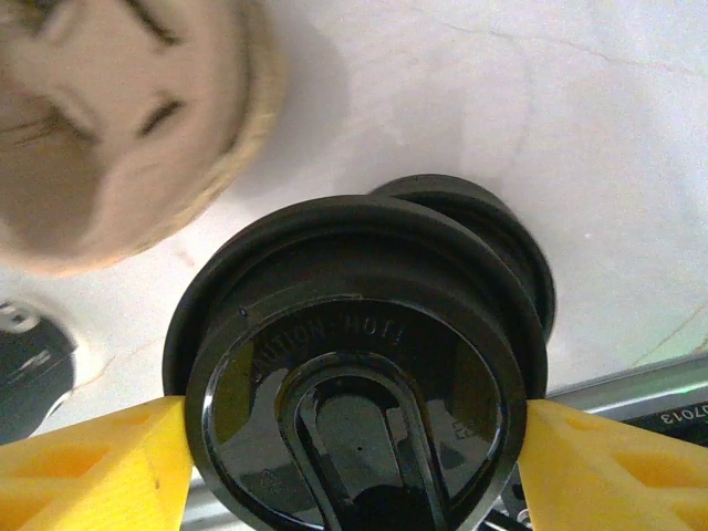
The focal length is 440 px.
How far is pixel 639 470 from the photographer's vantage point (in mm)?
71

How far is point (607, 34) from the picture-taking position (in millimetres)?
152

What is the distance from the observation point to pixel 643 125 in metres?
0.159

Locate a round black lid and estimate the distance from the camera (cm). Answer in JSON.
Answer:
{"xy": [354, 387], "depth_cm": 8.4}

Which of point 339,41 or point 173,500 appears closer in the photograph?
point 173,500

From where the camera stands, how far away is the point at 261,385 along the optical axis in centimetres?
8.6

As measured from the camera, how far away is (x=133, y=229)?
0.117 m

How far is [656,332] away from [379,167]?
0.137 meters

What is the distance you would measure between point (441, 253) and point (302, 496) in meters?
0.061

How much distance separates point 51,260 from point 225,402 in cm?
7.5

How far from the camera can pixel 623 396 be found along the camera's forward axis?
0.639 feet

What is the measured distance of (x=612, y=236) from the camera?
0.174 meters

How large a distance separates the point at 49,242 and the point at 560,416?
139 millimetres

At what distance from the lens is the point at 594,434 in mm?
74

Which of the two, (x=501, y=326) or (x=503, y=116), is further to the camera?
(x=503, y=116)

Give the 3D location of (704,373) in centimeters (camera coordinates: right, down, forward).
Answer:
(15.2, 4.7, 18.6)

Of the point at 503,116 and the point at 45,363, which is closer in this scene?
the point at 503,116

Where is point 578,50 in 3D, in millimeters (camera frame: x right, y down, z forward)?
(81, -77, 155)
